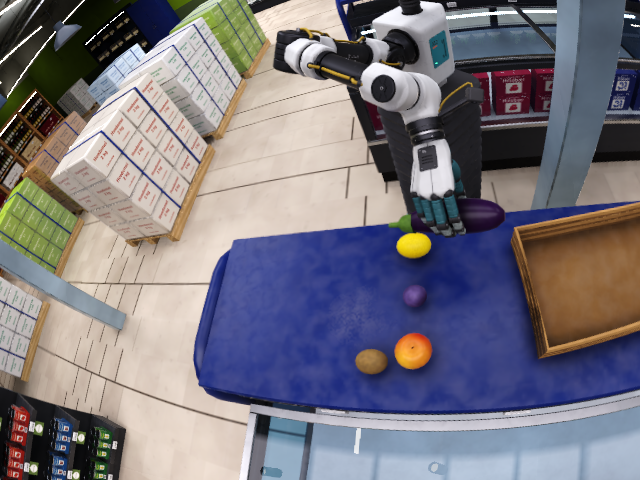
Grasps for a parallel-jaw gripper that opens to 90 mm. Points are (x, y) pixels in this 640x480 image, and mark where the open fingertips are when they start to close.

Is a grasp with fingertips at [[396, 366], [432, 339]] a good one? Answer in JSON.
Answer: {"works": true}

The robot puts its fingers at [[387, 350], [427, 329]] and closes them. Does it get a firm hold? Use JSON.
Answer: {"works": false, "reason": "slips"}

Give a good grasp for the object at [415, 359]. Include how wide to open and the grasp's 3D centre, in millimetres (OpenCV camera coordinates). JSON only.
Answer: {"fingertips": [[393, 362], [434, 341]], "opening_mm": 90, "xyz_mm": [182, 218, 589]}

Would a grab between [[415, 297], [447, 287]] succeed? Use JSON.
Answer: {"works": false, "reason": "finger_hits_object"}

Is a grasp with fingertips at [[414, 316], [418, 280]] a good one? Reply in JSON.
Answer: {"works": true}

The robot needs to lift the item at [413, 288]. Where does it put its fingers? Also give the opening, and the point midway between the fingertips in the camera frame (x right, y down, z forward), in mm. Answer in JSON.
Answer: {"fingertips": [[399, 303], [431, 293]], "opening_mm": 72, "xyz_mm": [203, 124, 662]}

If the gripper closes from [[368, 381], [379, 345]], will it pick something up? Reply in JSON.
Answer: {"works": true}

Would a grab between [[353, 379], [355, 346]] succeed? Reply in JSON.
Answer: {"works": false, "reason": "slips"}

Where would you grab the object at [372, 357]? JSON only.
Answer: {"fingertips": [[371, 379], [373, 346]]}

